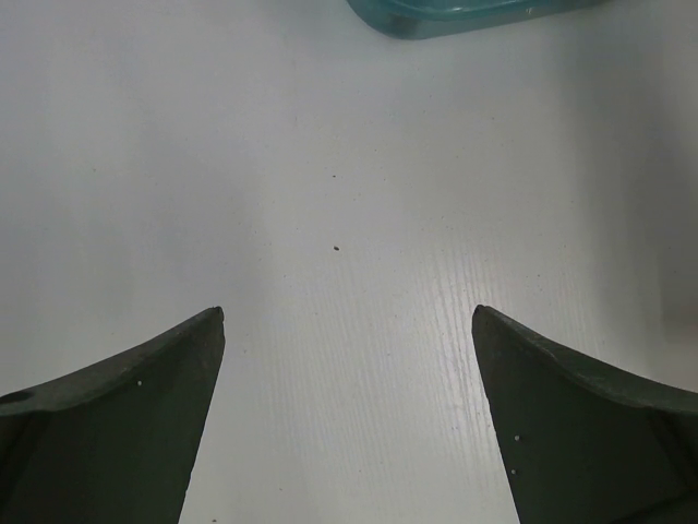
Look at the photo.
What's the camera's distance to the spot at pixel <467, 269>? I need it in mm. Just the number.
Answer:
315
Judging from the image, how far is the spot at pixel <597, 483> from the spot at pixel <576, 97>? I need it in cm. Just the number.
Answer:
33.6
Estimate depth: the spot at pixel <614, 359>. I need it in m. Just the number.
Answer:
0.333
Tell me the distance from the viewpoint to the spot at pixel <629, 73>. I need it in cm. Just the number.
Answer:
34.0
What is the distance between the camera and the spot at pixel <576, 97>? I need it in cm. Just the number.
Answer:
33.2
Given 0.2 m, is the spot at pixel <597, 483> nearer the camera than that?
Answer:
yes
